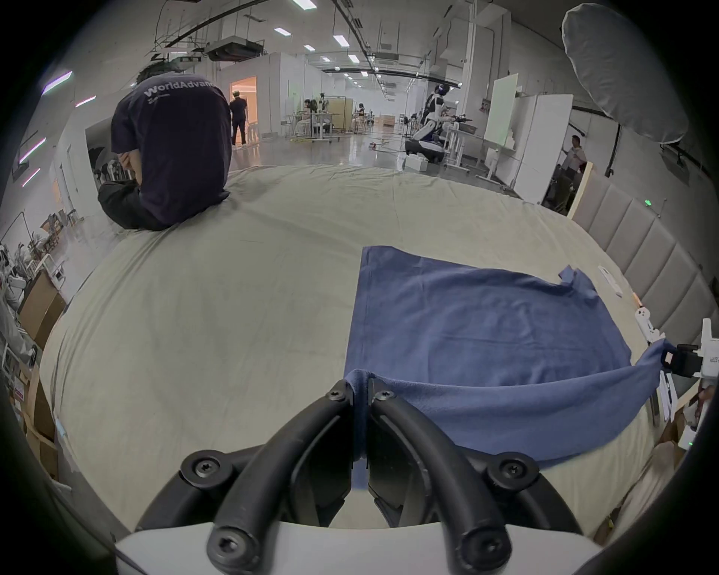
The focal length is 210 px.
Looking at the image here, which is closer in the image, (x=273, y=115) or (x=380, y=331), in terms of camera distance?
(x=380, y=331)

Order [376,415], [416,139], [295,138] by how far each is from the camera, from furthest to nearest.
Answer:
1. [295,138]
2. [416,139]
3. [376,415]

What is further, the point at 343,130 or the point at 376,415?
the point at 343,130

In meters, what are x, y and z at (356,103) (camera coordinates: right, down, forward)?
(-0.096, -5.800, 5.050)

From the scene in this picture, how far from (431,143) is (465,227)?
3732 millimetres

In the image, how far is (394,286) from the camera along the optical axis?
312 mm

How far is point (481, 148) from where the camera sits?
3.73m

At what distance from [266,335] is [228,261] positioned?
184mm

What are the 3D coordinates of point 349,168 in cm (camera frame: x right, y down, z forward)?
(-4.0, -49.6, 79.1)

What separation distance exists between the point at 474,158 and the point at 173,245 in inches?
228.64

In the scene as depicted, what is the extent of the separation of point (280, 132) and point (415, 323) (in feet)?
23.37

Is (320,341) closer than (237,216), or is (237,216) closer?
(320,341)

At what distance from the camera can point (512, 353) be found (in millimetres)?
236

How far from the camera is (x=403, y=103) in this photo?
4754 mm

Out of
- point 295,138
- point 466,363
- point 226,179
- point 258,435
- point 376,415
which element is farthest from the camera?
point 295,138

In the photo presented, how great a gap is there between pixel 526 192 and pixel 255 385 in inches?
140.80

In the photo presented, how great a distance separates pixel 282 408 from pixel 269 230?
1.141ft

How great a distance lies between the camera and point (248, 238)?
15.21 inches

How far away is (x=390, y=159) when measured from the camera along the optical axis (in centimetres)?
322.9

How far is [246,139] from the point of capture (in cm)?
466.8

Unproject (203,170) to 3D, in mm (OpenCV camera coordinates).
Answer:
(-446, -339, 440)

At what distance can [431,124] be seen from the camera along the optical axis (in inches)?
111.79

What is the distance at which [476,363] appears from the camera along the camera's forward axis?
227mm
